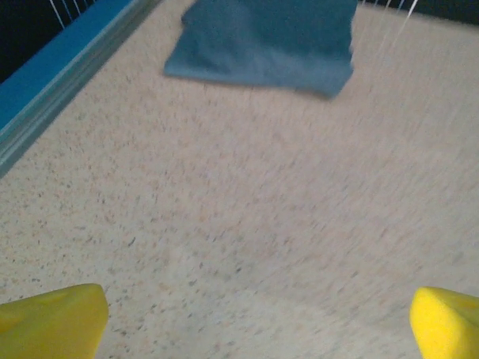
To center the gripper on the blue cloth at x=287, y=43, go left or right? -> right
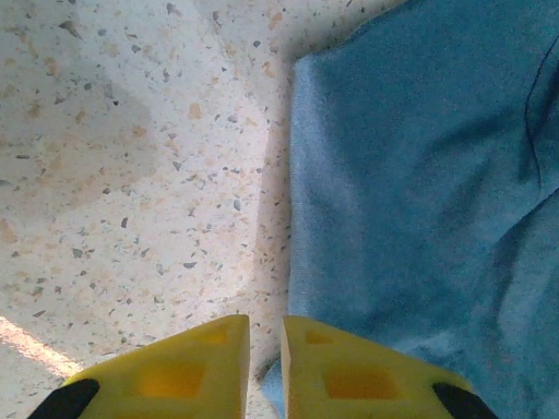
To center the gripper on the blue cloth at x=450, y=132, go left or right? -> right
